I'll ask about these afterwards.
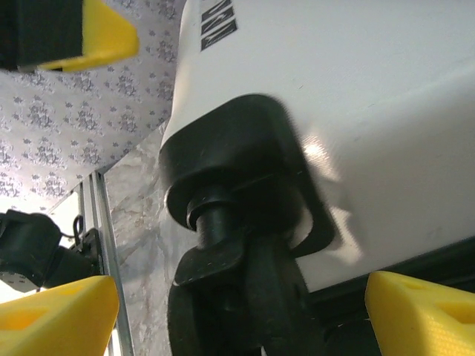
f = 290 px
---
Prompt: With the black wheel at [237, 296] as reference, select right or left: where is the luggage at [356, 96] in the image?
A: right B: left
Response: A: right

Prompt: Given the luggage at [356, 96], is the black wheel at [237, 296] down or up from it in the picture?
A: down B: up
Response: A: down

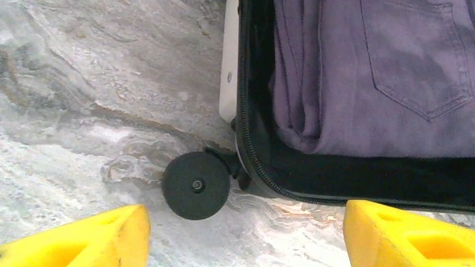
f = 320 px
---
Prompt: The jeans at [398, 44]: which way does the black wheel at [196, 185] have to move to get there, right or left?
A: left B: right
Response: B: right

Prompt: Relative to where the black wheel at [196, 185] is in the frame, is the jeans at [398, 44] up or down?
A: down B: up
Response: B: up

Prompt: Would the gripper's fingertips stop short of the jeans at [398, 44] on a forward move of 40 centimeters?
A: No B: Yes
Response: A: No

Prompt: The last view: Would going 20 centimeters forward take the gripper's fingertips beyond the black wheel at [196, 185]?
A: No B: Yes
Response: B: Yes

